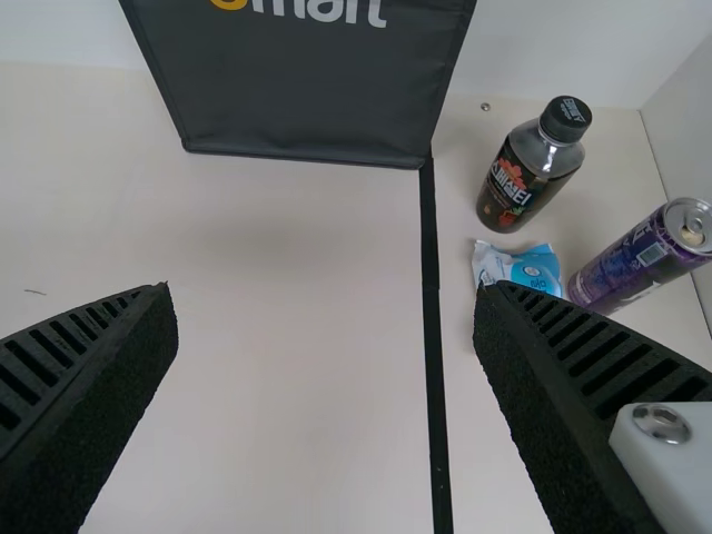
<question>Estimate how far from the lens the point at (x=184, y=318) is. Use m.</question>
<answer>0.442</answer>
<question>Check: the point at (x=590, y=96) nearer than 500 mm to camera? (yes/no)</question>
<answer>No</answer>
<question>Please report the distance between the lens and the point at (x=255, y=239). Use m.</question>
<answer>0.485</answer>
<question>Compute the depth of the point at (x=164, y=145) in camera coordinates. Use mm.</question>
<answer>530</answer>
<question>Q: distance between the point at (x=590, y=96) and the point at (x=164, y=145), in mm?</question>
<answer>572</answer>
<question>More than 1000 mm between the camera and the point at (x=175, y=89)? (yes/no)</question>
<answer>No</answer>
